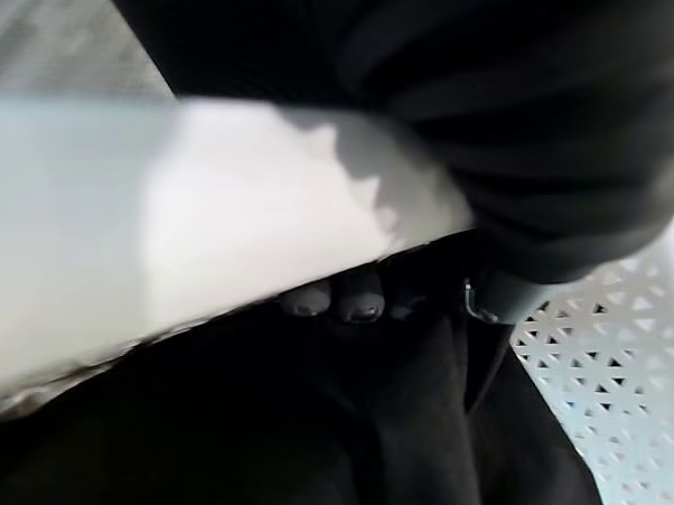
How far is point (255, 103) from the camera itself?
0.059 meters

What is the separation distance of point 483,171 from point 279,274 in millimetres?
43

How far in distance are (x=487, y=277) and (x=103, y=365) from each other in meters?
0.107

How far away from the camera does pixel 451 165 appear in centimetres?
7.1

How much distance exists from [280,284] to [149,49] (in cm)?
5.3

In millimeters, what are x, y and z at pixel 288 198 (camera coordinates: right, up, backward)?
(-9, 10, -63)

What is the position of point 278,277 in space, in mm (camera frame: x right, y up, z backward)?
(-11, -5, -67)

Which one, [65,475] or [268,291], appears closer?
[268,291]

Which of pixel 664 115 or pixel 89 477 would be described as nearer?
pixel 664 115

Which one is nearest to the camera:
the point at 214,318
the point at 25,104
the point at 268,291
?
the point at 25,104

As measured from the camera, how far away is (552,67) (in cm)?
4.7

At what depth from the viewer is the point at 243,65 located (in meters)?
0.071

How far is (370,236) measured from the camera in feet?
0.244

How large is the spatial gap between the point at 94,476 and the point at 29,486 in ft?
0.053

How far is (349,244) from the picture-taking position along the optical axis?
0.238 feet

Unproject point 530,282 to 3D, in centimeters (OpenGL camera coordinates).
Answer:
(4.6, -0.7, -8.3)

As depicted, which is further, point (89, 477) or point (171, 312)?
point (89, 477)

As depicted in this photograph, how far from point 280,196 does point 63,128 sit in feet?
0.100

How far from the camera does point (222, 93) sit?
0.077m

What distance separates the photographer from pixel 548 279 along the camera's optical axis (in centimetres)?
8.0

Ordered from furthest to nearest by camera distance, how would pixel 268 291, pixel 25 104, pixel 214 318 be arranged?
pixel 214 318
pixel 268 291
pixel 25 104

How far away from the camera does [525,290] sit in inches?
3.32

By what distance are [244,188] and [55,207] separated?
0.025m
